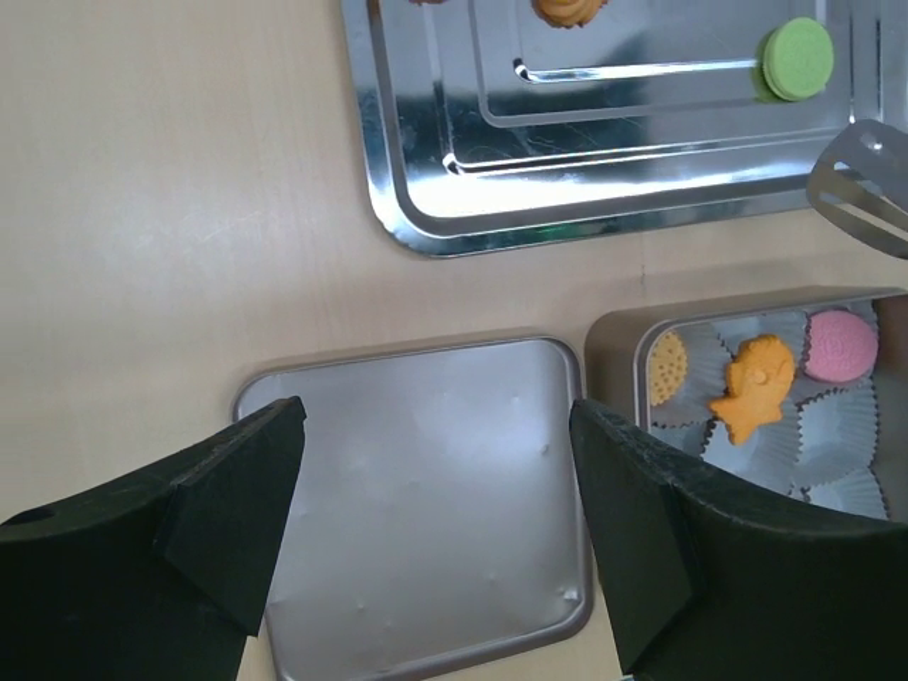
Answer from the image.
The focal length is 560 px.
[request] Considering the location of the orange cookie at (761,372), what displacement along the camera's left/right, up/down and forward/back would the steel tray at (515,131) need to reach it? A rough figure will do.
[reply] Right: 13 cm, down: 13 cm and forward: 1 cm.
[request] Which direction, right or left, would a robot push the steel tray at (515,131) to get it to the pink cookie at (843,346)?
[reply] Right.
